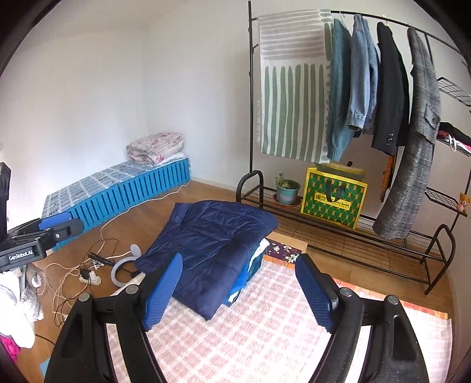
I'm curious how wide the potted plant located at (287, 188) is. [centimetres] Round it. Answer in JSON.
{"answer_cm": 13}

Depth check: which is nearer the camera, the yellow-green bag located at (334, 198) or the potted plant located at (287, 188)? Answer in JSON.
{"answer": "yellow-green bag"}

